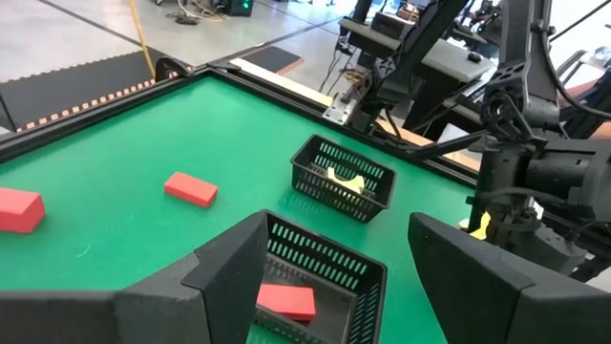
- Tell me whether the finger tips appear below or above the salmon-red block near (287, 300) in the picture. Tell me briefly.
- In the picture, the finger tips are above the salmon-red block near (287, 300).
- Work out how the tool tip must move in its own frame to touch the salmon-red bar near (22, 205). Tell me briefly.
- Go 0.295 meters left, 0.077 meters down and 0.178 meters forward.
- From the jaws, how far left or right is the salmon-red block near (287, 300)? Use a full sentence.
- The side offset from the fingertips to the salmon-red block near (287, 300) works out to 0.032 meters left.
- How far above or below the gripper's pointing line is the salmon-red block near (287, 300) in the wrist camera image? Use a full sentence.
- The up/down offset of the salmon-red block near (287, 300) from the tool axis, in the gripper's own frame, is 0.181 meters down.
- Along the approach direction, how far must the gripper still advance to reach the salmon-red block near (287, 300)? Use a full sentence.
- The approach-axis offset between the TCP and the salmon-red block near (287, 300) is 0.165 meters.
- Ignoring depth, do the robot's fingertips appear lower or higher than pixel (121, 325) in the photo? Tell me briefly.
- In the photo, the robot's fingertips appear higher than pixel (121, 325).
